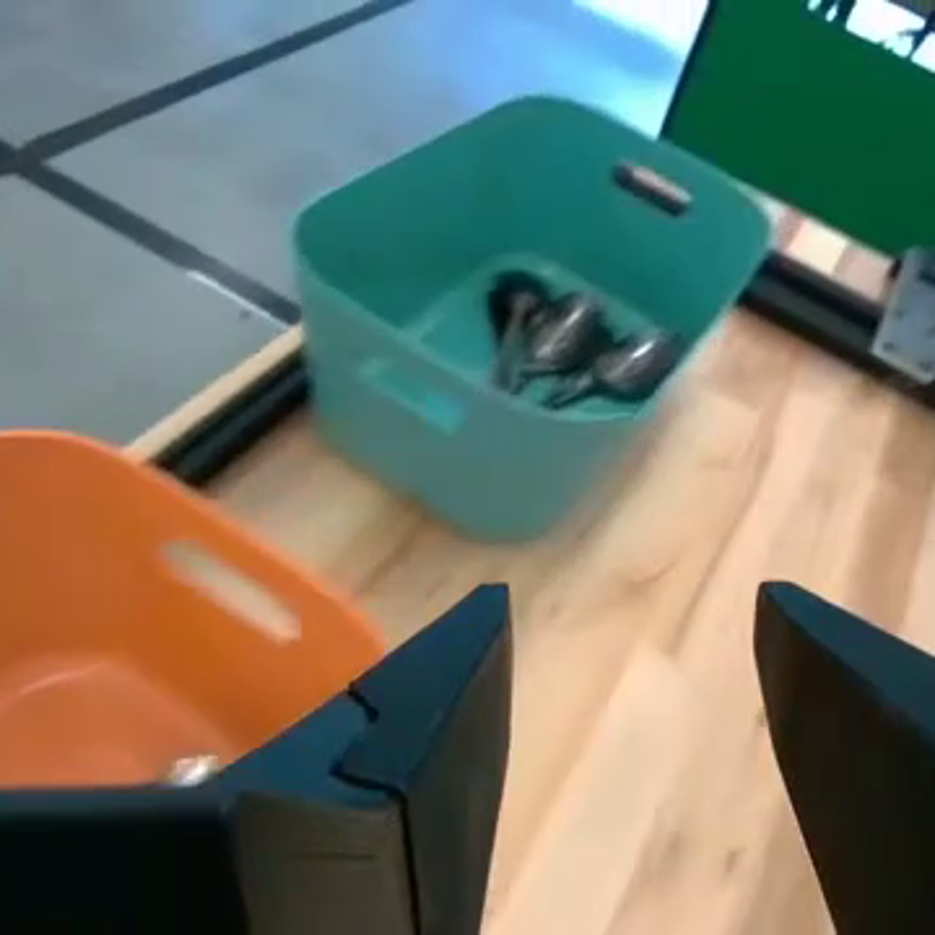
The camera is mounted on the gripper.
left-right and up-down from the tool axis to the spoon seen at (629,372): right: 0.032 m, down: 0.063 m
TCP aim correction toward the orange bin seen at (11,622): left: 0.216 m, down: 0.103 m
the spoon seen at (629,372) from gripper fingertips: 0.423 m
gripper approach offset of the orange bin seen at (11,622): 0.179 m
